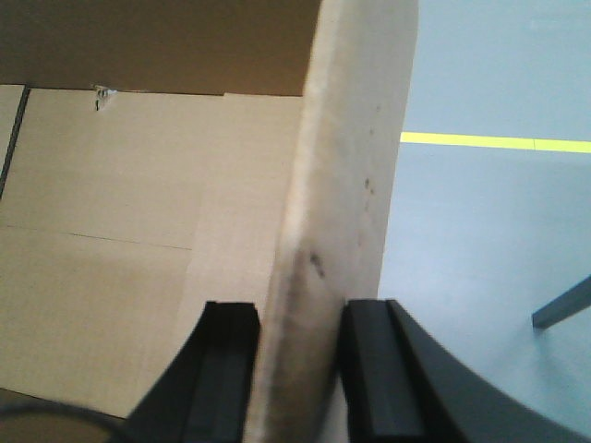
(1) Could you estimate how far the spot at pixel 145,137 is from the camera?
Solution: ~37.7 centimetres.
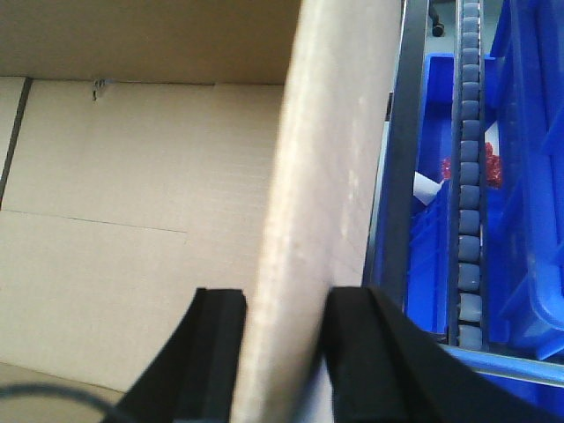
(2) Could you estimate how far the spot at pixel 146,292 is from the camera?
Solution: ~33.9 centimetres.
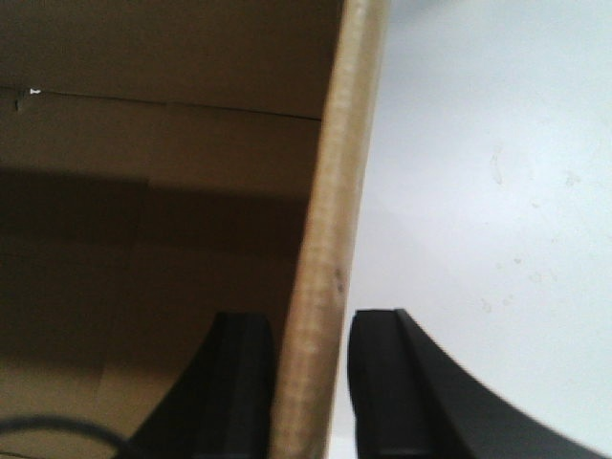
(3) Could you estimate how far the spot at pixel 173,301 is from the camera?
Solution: ~33.9 centimetres.
